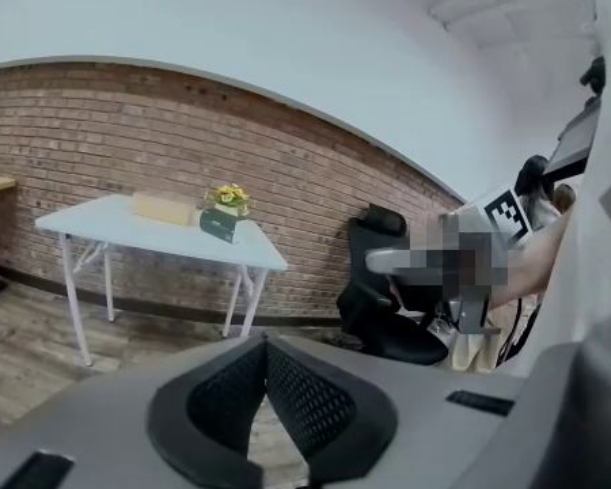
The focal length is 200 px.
**Tell me the distance from the viewpoint to the packet at pixel 221,223. I need it in mm. Roughly is fine. Return JSON.**
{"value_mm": 647}

**how far is it point 253,189 to the packet at pixel 221,223
I need it in mm. Roughly is fine. Return JSON.**
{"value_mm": 502}

**Could you check if point 372,65 is closer to the camera than 780 millimetres? Return JSON.**
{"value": false}

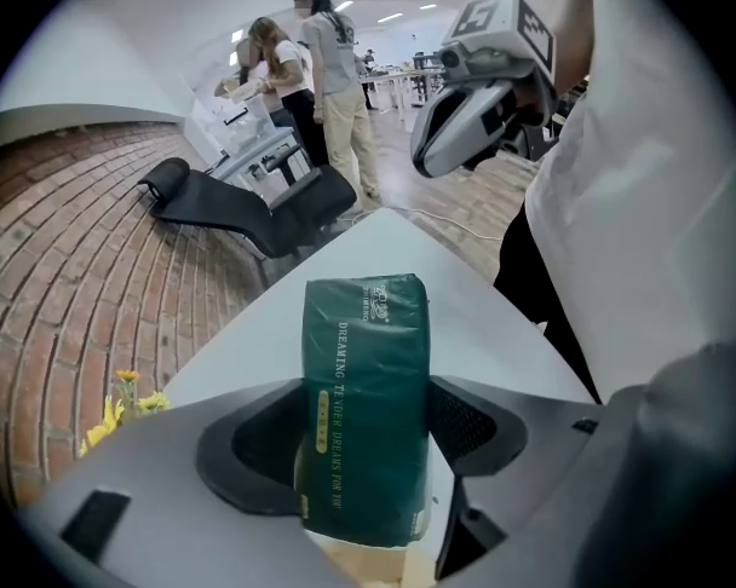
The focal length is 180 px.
**Tell me the distance from the viewpoint to the packet at pixel 363,379. I need it in mm. Roughly is fine. Return JSON.**
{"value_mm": 95}

**how far is it the packet at pixel 363,379 to point 440,430
I need it in mm. Roughly is fine. Return JSON.**
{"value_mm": 51}

**Could you check if point 488,232 is closer to the camera than 2000 millimetres? Return JSON.**
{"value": true}

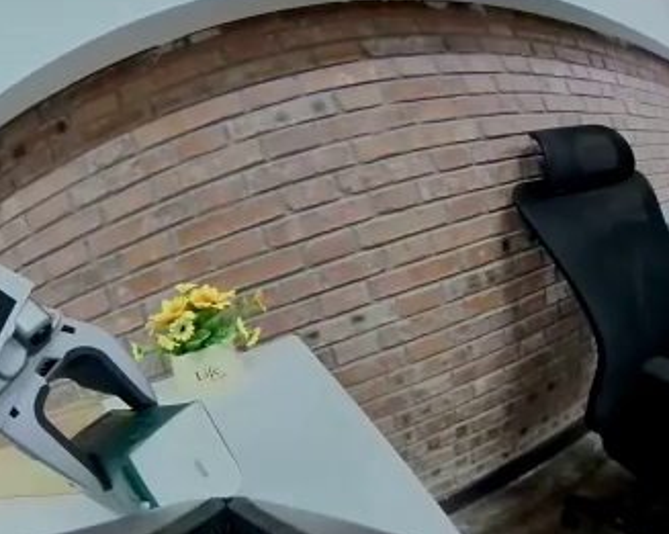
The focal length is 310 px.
**Tell me the distance from the viewpoint to point 66,389. I need it in mm. Roughly is fine. Return JSON.**
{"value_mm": 495}

**how far is it point 148,369 to point 269,309
I need it in mm. Roughly is fine. Return JSON.**
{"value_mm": 303}

**Could you check if point 269,309 is closer to the camera than 310 millimetres? Return JSON.**
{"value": false}

